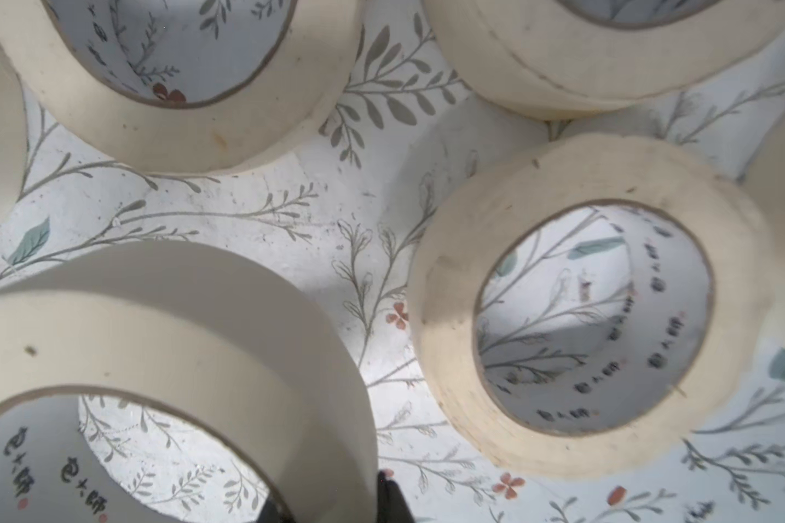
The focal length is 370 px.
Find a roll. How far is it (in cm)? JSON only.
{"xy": [590, 289], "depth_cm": 16.2}
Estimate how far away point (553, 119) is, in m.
0.14
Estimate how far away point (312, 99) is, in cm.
11.3
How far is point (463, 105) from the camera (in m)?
0.14
